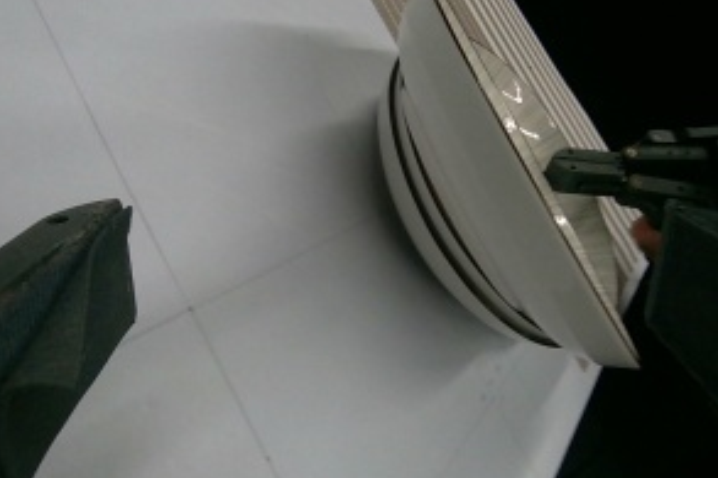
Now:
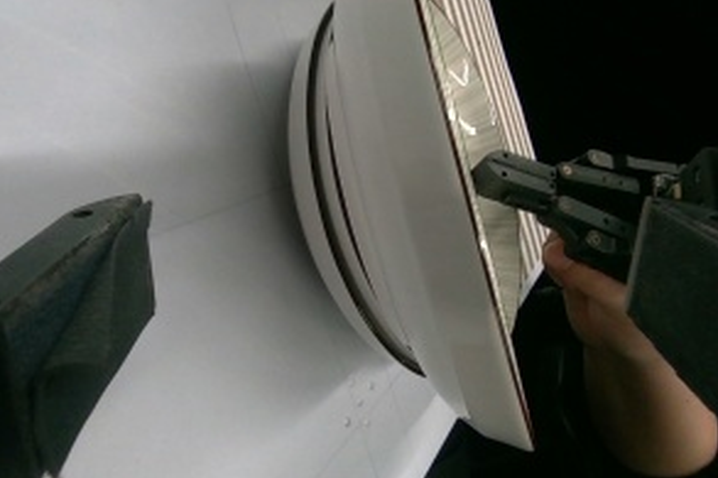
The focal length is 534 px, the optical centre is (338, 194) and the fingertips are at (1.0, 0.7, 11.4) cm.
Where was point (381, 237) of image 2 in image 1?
[484, 234]
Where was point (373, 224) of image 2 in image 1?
[474, 224]
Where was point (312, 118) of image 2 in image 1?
[401, 151]
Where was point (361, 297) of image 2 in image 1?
[475, 286]
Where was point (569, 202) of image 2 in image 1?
[640, 178]
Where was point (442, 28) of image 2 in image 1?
[489, 61]
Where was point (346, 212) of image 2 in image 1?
[448, 218]
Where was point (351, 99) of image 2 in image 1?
[429, 125]
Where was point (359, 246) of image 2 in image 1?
[466, 245]
